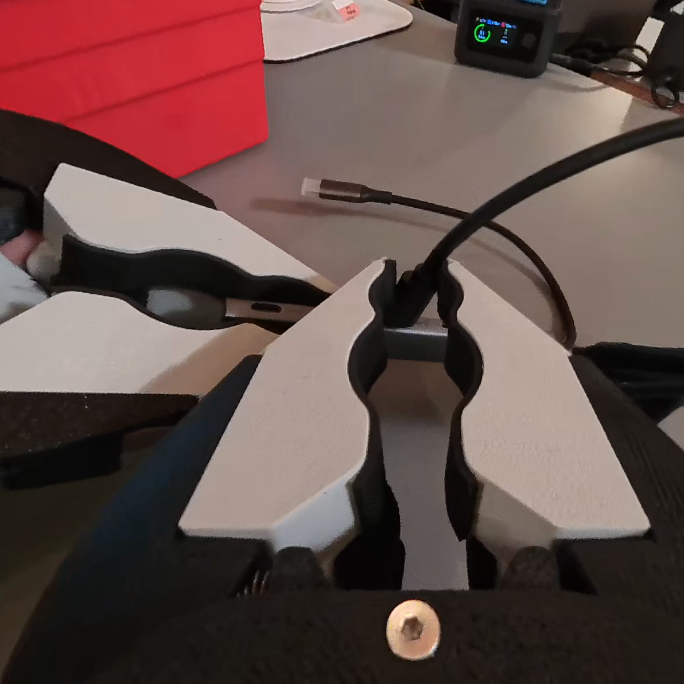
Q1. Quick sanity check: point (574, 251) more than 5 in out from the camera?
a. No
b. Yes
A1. b

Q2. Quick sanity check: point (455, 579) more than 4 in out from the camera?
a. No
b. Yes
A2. b

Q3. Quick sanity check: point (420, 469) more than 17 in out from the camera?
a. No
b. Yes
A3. a

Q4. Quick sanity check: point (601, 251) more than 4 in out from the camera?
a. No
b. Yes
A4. b

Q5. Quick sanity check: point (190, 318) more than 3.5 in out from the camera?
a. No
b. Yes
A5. b

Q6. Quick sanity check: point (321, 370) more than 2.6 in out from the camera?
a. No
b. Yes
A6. b

